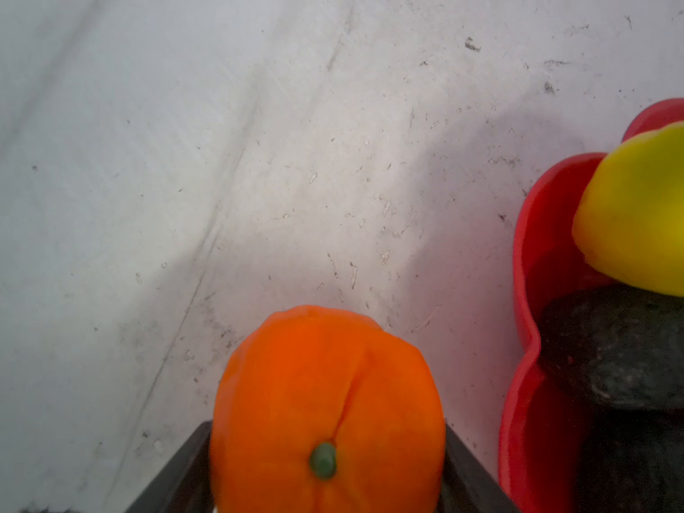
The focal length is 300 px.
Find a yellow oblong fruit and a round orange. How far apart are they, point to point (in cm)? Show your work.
Yellow oblong fruit: pixel (670, 217), depth ≈ 8.4 cm
Round orange: pixel (323, 382), depth ≈ 7.3 cm
Gap in the image plane ≈ 10.4 cm
Depth gap = 8.4 - 7.3 = 1.1 cm
Total distance = √(gap in the image plane² + depth gap²) = √(10.4² + 1.1²) = 10.5 cm
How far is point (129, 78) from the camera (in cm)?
14.7
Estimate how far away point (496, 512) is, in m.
0.062
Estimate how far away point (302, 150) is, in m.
0.155
